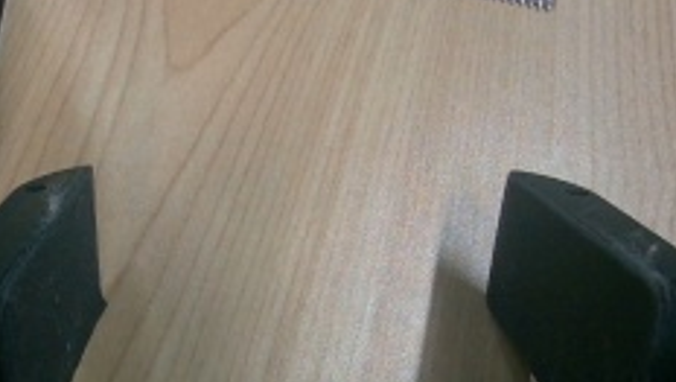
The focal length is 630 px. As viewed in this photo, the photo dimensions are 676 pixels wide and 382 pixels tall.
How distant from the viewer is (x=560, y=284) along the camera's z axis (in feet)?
0.270

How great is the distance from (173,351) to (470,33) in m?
0.089

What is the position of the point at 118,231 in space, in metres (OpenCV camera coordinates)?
(-0.038, 0.007, 0.106)

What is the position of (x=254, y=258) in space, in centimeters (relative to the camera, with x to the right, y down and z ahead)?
(-1.4, 1.1, 10.8)

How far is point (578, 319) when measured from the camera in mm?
79

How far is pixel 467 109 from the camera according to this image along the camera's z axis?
129 mm

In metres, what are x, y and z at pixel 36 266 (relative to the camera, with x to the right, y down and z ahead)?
(-0.033, 0.008, 0.065)

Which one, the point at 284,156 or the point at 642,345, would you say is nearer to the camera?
the point at 642,345

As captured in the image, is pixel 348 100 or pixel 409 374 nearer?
pixel 409 374

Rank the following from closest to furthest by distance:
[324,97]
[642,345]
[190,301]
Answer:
1. [642,345]
2. [190,301]
3. [324,97]

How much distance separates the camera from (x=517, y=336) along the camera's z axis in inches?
3.92

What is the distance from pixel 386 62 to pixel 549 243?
6.0 cm

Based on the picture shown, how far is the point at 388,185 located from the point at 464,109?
24 millimetres

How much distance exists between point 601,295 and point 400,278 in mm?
39

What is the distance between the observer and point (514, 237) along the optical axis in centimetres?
9.1

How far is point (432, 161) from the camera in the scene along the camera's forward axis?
0.122 metres

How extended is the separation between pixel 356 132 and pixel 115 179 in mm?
46

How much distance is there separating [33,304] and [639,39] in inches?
5.18

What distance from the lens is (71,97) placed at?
0.118 meters

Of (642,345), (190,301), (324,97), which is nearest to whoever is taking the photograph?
(642,345)

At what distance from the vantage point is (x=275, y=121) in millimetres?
121

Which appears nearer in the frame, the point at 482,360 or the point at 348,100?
the point at 482,360

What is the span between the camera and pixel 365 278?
0.109 m
